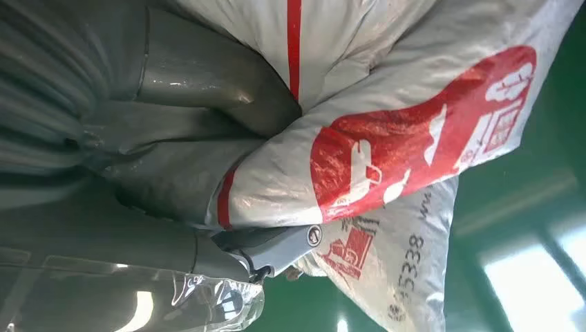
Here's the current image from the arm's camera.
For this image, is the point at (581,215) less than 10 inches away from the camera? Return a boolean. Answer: true
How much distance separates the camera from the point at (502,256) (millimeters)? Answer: approximately 193 millimeters
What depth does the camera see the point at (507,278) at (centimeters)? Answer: approximately 19.4 centimeters
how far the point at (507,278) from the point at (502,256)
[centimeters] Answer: approximately 1.6 centimeters
